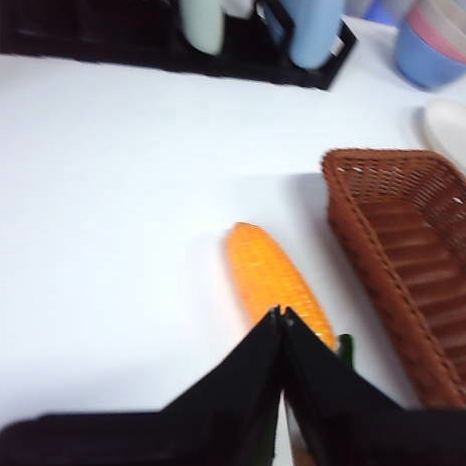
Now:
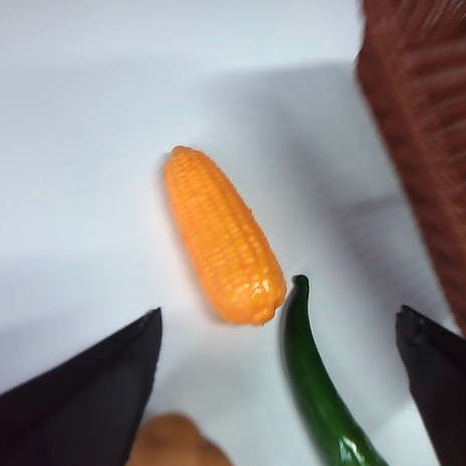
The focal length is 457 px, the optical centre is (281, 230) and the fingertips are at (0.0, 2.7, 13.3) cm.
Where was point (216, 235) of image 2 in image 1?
[273, 293]
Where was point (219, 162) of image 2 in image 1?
[269, 236]
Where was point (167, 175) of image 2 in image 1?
[229, 244]
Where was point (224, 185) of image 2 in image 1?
[278, 252]
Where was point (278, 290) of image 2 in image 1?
[329, 342]
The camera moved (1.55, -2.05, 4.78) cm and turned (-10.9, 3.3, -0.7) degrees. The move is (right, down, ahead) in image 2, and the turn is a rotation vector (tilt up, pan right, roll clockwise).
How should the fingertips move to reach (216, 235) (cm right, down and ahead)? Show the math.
In image 1: (273, 293)
Lens distortion: small
Without the rotation = (273, 293) rotated by (10.9, -3.3, 0.7) degrees = (246, 205)
Disparity in x = 246 - 216 = 30 px
Pixels from centre = 246 - 281 = -35 px
Depth = (focal length * move right - pixels from centre * move ahead) / disparity = (457 * 1.55 - (-35) * 4.78) / 30 = (708.35 - (-167.3)) / 30 = 875.65 / 30 = 29.2 cm
Right of the camera = (x - centre x) * depth / focal length = (216 - 281) * 29.2 / 457 = -4.2 cm
Down from the camera = (y - centre y) * depth / focal length = (235 - 230) * 29.2 / 457 = 0.3 cm
Offset = (right, down, depth) - fingertips = (-4.2, 0.3, 29.2) - (0.0, 2.7, 13.3) = (-4.2, -2.4, 15.9) cm
Between the fingers? no
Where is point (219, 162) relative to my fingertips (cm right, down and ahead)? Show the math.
In image 1: (269, 236)
Lens distortion: small
Without the rotation = (269, 236) rotated by (10.9, -3.3, 0.7) degrees = (243, 148)
Disparity in x = 243 - 219 = 24 px
Pixels from centre = 243 - 281 = -38 px
Depth = (focal length * move right - pixels from centre * move ahead) / disparity = (457 * 1.55 - (-38) * 4.78) / 24 = (708.35 - (-181.64)) / 24 = 889.99 / 24 = 37.1 cm
Right of the camera = (x - centre x) * depth / focal length = (219 - 281) * 37.1 / 457 = -5.0 cm
Down from the camera = (y - centre y) * depth / focal length = (162 - 230) * 37.1 / 457 = -5.5 cm
Offset = (right, down, depth) - fingertips = (-5.0, -5.5, 37.1) - (0.0, 2.7, 13.3) = (-5.0, -8.2, 23.8) cm
Between the fingers? no
